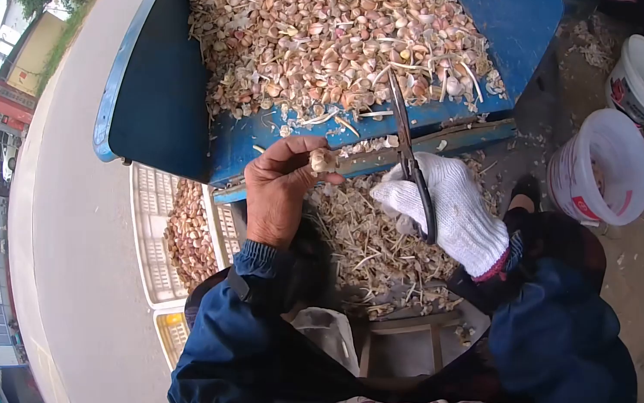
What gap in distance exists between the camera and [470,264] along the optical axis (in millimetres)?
211

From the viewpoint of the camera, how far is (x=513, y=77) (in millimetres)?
304

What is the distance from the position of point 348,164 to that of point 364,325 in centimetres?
48.9

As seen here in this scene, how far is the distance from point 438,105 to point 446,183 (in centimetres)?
23.1

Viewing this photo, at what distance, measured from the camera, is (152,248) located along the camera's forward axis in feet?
2.472

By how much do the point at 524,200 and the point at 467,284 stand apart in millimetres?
529

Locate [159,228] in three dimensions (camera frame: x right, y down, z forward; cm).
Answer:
(-57.9, 10.0, 81.8)

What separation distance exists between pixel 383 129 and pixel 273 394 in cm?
43.3

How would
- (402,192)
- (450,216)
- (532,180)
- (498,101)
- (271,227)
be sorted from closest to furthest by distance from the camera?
(450,216), (402,192), (271,227), (498,101), (532,180)

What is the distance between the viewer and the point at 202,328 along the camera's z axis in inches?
10.66

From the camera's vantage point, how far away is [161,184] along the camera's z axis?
2.937 feet

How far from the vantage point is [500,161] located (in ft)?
2.165

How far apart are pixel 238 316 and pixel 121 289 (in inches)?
55.15

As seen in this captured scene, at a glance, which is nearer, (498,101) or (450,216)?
(450,216)

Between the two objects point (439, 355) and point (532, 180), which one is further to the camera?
point (532, 180)

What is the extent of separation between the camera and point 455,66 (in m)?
0.371

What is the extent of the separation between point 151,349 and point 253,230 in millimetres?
1368

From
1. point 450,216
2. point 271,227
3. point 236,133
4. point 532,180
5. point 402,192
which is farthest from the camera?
point 532,180

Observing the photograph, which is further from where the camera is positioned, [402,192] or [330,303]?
[330,303]

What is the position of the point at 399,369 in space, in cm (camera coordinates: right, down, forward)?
(24.2, 54.6, 70.6)

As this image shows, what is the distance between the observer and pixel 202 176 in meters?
0.529

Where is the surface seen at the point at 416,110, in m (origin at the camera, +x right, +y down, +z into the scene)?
(0.155, -0.149, 0.398)

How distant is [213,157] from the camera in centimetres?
54.6
